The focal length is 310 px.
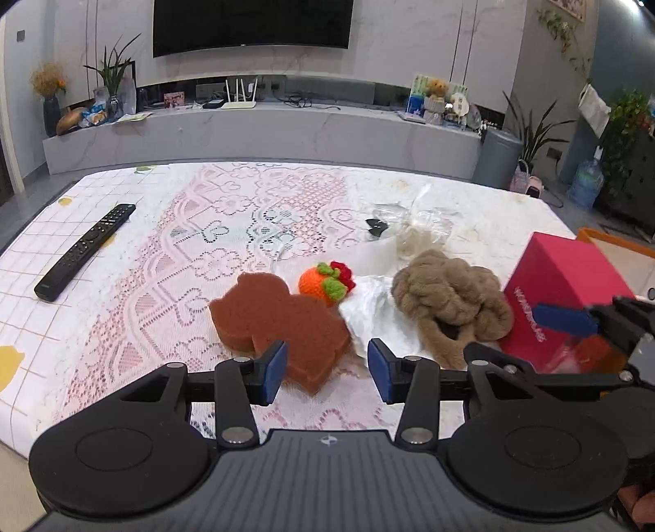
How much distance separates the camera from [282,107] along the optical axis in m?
1.474

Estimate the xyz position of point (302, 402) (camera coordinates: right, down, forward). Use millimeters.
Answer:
(-20, 98, 222)

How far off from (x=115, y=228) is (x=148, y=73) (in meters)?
1.816

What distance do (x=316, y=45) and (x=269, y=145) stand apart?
64.7 cm

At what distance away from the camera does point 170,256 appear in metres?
0.334

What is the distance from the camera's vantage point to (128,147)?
1.486m

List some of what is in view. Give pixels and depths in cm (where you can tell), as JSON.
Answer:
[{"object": "lace-covered worktop", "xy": [197, 246]}, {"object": "brown bear-shaped sponge", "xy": [283, 323], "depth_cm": 23.9}, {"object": "small orange knitted ball", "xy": [324, 281], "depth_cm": 27.1}]

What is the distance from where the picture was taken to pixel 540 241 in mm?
228

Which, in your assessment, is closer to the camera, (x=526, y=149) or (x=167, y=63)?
(x=167, y=63)

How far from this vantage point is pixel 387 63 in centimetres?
146.5

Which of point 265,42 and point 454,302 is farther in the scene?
point 265,42

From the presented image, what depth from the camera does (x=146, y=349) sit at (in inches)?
9.33

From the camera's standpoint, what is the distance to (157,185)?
1.563ft

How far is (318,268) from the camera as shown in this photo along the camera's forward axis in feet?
0.909

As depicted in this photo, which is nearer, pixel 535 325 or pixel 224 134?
pixel 535 325

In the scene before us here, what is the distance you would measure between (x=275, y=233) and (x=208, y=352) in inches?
7.54

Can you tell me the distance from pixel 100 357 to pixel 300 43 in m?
1.747

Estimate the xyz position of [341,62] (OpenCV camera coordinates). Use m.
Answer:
(0.075, -1.249, 1.467)
